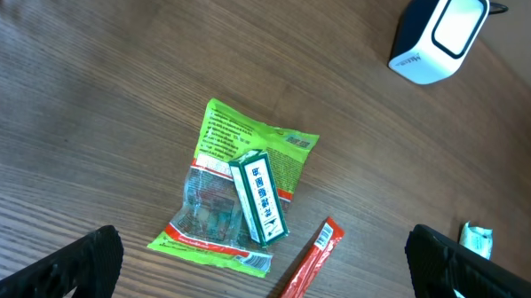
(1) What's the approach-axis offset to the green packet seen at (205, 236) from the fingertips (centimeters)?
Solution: Close to 14.0 centimeters.
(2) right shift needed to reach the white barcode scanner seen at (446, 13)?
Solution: yes
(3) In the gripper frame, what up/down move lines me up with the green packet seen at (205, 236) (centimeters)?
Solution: Move 13.7 centimeters down.
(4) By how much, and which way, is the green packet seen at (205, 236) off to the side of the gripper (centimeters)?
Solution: Something like 5.9 centimeters to the left.
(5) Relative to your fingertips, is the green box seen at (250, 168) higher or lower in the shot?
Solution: The green box seen at (250, 168) is higher in the shot.
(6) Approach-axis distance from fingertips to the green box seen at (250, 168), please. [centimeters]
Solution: 17.2 centimeters from the fingertips.
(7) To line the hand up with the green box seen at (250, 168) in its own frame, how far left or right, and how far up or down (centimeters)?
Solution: Shift 1.5 centimeters to the left and 7.8 centimeters down.
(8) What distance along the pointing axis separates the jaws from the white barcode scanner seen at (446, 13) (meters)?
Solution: Something like 0.336 meters.
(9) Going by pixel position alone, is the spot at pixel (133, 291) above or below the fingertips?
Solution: The spot at pixel (133, 291) appears below the fingertips in the photo.
